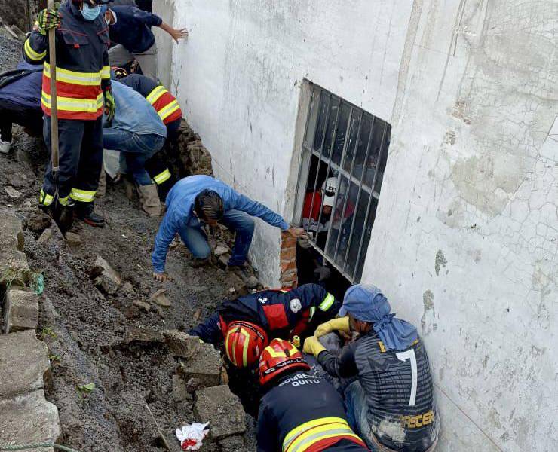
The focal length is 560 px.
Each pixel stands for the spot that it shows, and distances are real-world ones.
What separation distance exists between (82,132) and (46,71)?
21.7 inches

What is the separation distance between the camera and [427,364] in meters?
3.51

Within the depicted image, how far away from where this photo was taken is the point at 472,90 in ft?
9.78

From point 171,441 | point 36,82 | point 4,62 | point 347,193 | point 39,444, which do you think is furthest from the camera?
point 4,62

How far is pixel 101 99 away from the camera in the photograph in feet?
16.0

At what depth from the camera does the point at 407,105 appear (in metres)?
3.44

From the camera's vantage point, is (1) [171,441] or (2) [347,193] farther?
(2) [347,193]

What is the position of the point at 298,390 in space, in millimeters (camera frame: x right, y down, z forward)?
(116, 992, 3373)

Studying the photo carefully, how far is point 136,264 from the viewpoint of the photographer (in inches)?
204

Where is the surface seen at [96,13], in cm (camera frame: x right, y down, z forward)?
(-147, -170, 450)

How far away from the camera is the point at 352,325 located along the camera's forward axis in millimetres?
3869

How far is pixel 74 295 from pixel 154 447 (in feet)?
4.23

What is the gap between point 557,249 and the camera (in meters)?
2.62

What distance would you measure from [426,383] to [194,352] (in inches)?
62.4

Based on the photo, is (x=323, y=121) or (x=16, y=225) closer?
(x=16, y=225)

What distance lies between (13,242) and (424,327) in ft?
8.77

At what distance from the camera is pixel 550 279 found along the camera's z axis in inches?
105

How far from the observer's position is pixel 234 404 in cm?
366

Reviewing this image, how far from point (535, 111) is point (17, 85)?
464 cm

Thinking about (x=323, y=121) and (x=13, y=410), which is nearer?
(x=13, y=410)

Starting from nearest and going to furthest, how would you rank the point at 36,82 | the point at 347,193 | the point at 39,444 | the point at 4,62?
the point at 39,444
the point at 347,193
the point at 36,82
the point at 4,62

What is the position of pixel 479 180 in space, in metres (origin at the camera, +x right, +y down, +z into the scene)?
(1.08, -0.25, 3.01)

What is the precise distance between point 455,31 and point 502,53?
339 mm
